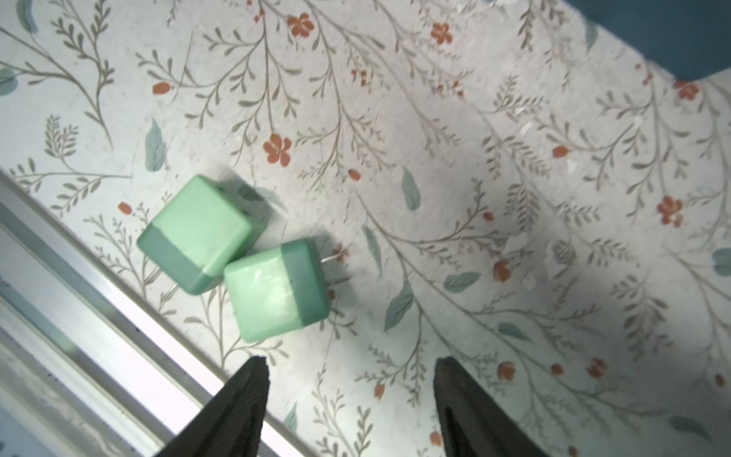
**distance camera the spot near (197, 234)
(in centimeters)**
12.7

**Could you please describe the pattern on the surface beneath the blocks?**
It has a pattern of trailing stems with small leaves and reddish flowers on a pale background.

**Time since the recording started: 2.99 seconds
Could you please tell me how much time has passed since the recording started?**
It has been 2.99 seconds since the recording started.

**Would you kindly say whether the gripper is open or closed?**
The gripper is open, with a clear gap between its two fingers.

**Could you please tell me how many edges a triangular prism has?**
Nine edges

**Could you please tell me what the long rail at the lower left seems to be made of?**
Metal, possibly aluminium

